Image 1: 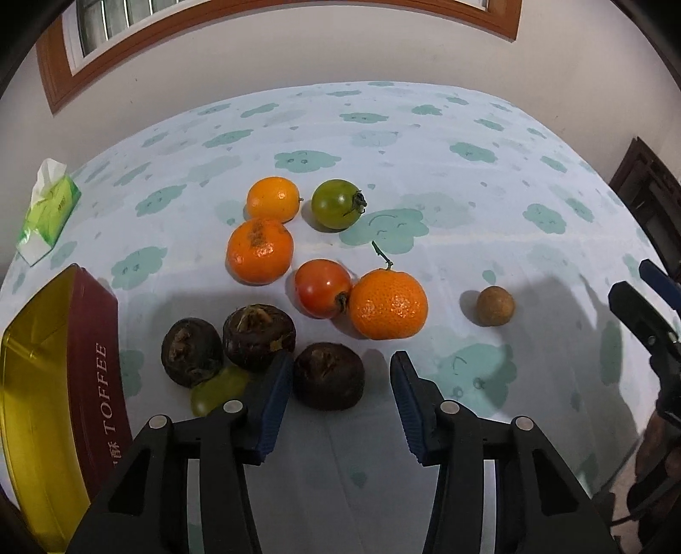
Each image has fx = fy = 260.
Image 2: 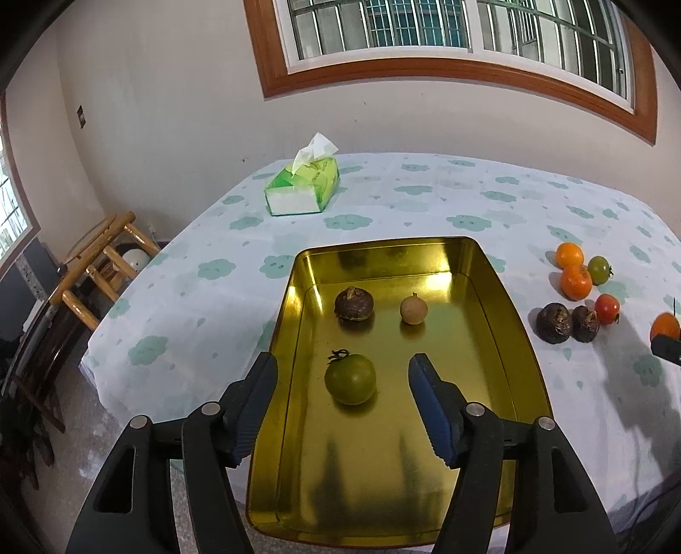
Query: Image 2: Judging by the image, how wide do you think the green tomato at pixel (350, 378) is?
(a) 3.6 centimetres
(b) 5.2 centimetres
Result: a
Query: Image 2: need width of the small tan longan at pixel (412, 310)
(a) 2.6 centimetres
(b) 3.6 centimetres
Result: a
